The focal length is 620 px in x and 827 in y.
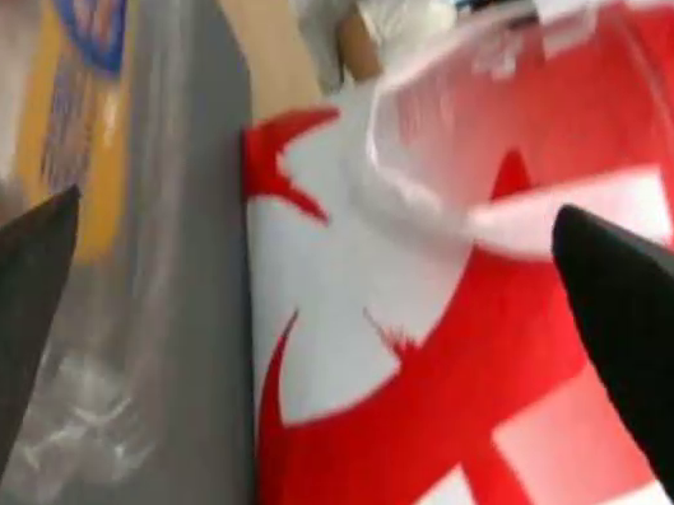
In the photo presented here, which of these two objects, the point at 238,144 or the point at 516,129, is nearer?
the point at 516,129

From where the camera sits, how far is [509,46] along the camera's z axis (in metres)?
0.373

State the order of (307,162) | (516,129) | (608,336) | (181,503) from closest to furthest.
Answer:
(608,336) < (181,503) < (516,129) < (307,162)

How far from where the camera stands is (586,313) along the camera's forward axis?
0.395 ft

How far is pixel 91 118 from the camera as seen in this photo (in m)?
0.280

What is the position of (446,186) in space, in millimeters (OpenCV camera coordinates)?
(59, -28, 348)

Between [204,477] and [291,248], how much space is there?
0.418 feet

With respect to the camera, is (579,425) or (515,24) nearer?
(579,425)

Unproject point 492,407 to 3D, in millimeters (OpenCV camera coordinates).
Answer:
(76, 57, 318)

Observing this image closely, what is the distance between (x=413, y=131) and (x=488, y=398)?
0.385ft

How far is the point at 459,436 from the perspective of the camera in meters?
0.321

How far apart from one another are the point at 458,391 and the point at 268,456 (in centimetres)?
11.5

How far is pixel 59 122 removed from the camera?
9.97 inches

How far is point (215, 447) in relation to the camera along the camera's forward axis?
34.1 cm

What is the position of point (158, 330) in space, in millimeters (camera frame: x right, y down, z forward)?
(-90, 29, 305)

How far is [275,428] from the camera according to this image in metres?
0.365

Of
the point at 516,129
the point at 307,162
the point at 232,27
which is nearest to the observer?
the point at 516,129

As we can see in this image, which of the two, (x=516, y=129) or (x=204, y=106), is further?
(x=204, y=106)

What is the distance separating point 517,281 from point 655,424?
219mm

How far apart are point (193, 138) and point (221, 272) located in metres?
0.070

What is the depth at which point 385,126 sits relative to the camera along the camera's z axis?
34.9 cm

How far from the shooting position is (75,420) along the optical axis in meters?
0.228

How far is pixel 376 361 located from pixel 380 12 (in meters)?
1.934
